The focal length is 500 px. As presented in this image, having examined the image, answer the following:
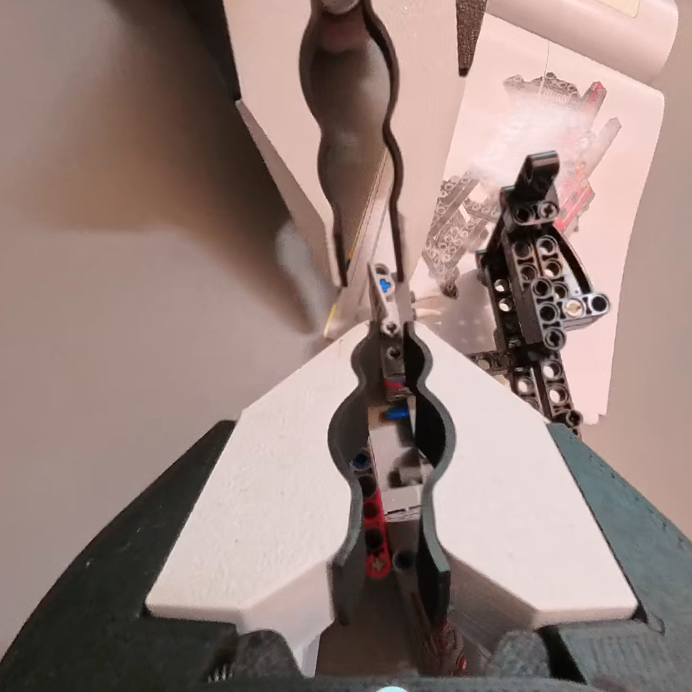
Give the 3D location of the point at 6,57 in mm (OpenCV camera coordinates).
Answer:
(-133, -114, 220)

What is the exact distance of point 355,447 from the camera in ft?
0.347

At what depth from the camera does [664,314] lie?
23.5 centimetres

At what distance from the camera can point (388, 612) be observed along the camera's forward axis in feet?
0.599

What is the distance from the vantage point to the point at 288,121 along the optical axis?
0.515 feet

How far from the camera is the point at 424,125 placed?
0.510ft

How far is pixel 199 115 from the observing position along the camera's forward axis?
0.226 metres

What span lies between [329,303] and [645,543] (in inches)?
6.29

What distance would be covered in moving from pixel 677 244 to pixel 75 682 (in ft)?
0.959

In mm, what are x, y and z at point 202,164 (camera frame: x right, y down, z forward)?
(-58, -75, 220)

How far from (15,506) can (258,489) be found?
0.456 ft

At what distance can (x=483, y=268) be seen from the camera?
7.48 inches

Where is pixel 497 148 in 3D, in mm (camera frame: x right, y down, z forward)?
(75, -96, 243)

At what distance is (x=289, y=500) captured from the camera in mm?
78

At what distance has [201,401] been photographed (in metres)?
0.194
